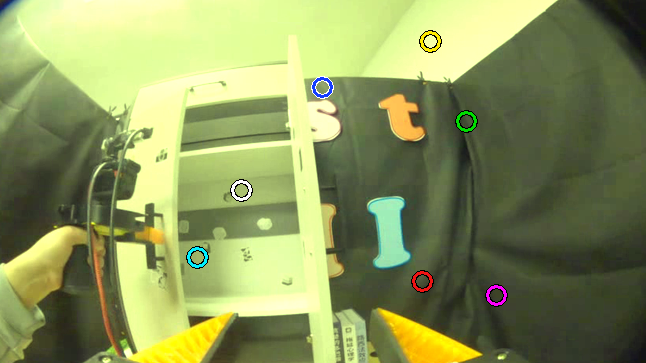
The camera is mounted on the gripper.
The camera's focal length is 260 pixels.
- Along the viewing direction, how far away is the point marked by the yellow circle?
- 120.8 centimetres
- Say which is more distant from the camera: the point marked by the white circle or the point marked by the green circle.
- the point marked by the green circle
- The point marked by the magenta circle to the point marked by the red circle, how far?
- 35.3 centimetres
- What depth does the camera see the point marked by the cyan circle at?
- 77.7 centimetres
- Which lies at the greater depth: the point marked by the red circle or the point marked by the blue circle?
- the point marked by the blue circle
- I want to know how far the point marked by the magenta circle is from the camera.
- 74.9 centimetres
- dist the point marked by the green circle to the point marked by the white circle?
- 103.8 centimetres
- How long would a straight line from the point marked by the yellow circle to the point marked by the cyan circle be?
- 175.7 centimetres
